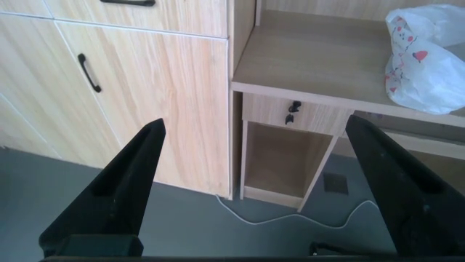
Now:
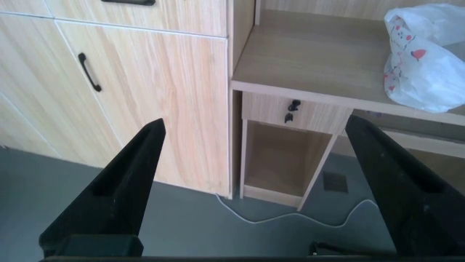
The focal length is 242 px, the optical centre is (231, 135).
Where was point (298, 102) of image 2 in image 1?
[299, 104]
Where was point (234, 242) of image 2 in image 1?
[234, 243]
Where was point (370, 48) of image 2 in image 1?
[371, 49]
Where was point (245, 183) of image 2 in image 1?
[246, 184]
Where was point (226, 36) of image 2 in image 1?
[226, 37]
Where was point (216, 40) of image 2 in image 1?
[216, 41]
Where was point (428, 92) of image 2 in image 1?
[430, 93]
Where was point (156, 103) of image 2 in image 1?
[156, 104]
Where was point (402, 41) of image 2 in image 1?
[403, 42]
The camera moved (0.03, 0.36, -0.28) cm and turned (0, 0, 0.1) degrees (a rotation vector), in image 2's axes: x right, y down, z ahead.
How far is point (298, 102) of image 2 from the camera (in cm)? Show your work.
Same point in image 1: (299, 104)
Lens distortion: small
Corrected for the turn = (299, 104) rotated by (0, 0, -0.1) degrees = (299, 104)
Disparity in y = 104 − 102 = 2 px, too small to triangulate
Depth ≈ 56.9 cm
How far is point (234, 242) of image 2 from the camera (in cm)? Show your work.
Same point in image 1: (234, 243)
Lens distortion: small
Corrected for the turn = (234, 243) rotated by (0, 0, -0.1) degrees = (234, 243)
Disparity in y = 243 − 242 = 1 px, too small to triangulate
Depth ≈ 91.1 cm
